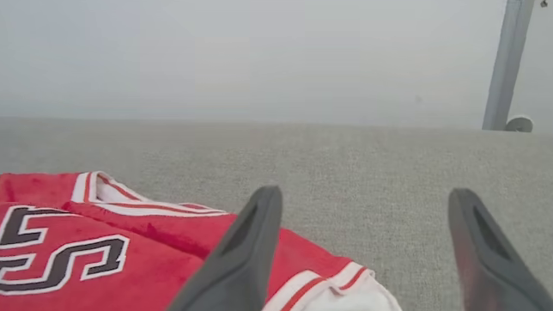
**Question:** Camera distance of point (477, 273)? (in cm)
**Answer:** 7.8 centimetres.

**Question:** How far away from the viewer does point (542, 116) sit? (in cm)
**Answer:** It's about 62.2 centimetres away.

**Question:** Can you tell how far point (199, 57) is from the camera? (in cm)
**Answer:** 59.3 centimetres, roughly.

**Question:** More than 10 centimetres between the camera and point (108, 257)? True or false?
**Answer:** True.

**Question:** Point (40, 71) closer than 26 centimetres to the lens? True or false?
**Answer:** False.

